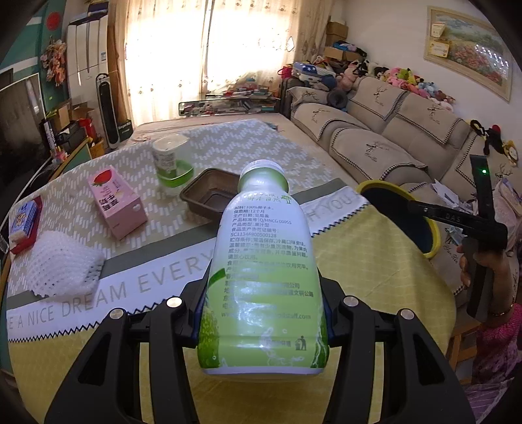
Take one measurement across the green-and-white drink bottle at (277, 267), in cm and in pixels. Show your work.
Actual size ≈ 4.7 cm
Opposite edges: (207, 273), (316, 264)
Size in the image = √((316 - 207)² + (273 - 264)²) = 109 px
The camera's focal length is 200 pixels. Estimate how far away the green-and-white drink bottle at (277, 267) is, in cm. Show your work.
Distance = focal length × actual size / size in the image = 200 × 4.7 / 109 = 8.6 cm
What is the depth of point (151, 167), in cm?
29.6
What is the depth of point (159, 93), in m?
2.029
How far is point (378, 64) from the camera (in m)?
1.515
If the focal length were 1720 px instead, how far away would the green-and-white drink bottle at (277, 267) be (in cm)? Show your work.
Distance = focal length × actual size / size in the image = 1720 × 4.7 / 109 = 74.2 cm
